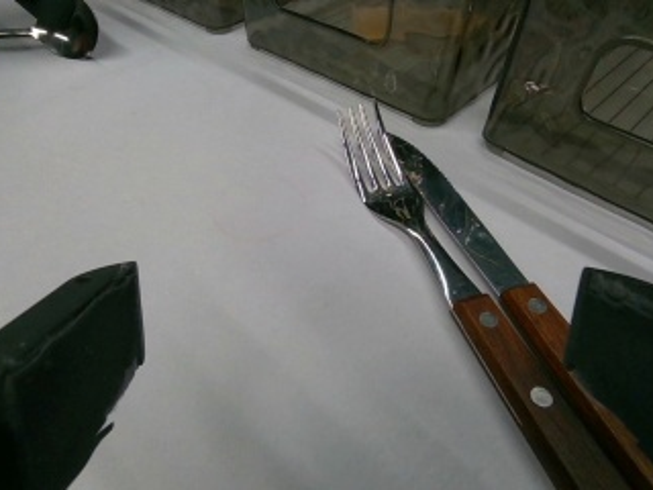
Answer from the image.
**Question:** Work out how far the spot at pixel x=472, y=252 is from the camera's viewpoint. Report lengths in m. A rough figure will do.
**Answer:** Somewhere near 0.17 m.

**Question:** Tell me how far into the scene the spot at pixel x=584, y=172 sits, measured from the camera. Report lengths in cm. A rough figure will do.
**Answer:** 19 cm from the camera.

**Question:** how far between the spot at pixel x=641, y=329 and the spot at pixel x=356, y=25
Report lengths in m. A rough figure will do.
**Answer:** 0.20 m or so.

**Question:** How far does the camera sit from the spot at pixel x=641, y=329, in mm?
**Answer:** Around 72 mm.

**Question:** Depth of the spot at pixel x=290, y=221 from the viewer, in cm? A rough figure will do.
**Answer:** The depth is 18 cm.

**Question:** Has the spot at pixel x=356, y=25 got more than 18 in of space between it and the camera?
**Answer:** No.

